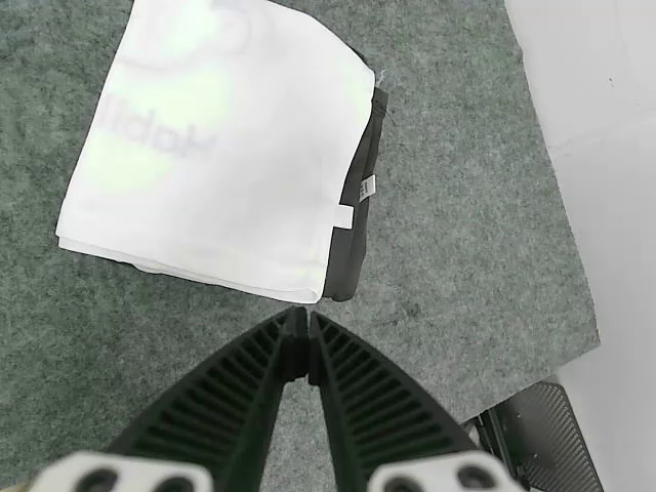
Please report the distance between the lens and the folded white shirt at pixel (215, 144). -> 26 centimeters
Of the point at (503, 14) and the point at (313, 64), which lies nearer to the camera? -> the point at (313, 64)
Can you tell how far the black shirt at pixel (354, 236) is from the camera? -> 29 centimeters
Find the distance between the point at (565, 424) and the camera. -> 76 centimeters
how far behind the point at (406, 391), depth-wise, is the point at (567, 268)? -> 35 centimeters
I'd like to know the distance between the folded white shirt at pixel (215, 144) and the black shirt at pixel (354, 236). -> 10 centimeters
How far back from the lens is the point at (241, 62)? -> 27 centimeters
